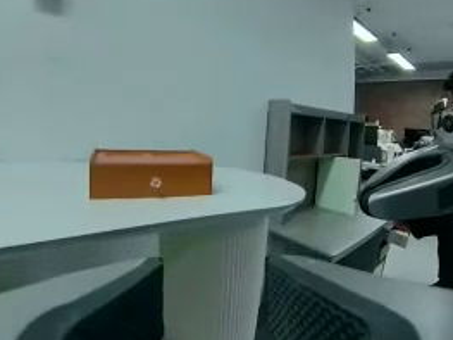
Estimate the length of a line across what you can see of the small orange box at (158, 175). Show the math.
Physical size: about 23.4 cm
Edge pixels: (90, 175), (210, 175)
Size in the image = 210 - 90 = 120 px
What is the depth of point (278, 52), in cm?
125.5
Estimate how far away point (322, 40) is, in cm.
148.9
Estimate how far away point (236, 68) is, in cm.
111.0
